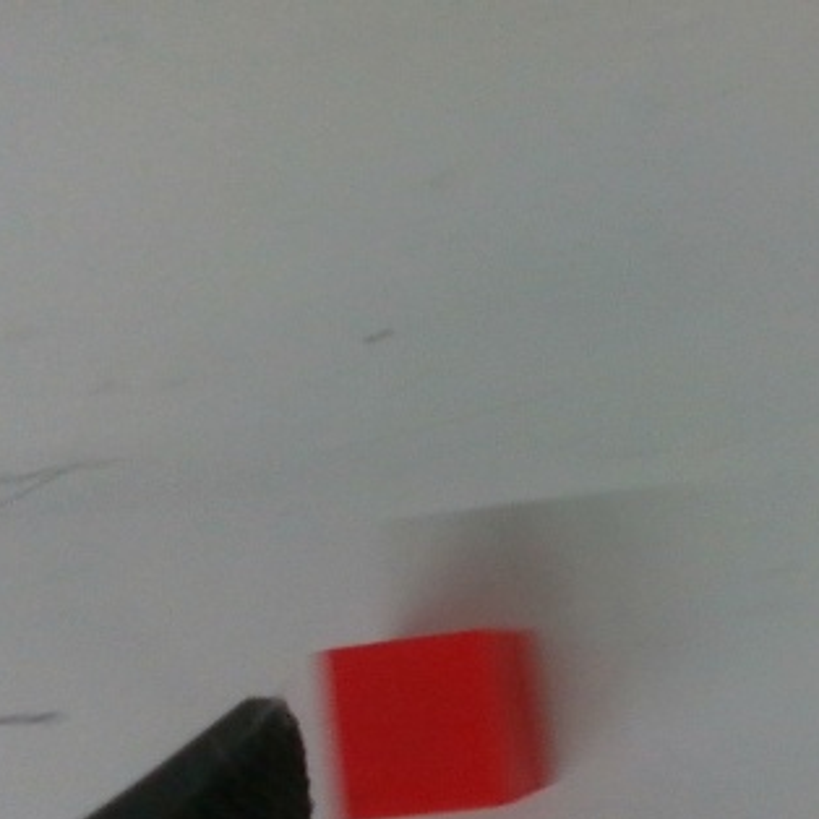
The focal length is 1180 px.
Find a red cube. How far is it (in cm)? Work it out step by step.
Location: (439, 752)
Endpoints: (423, 638), (446, 809)
Size in the image = √((446 - 423)² + (809 - 638)²) = 173 px
True size ≈ 4.7 cm
Depth = focal length × true size / size in the image = 1180 × 4.7 / 173 = 32.1 cm
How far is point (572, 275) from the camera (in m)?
0.40
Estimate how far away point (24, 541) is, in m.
0.42
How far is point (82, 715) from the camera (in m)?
0.41
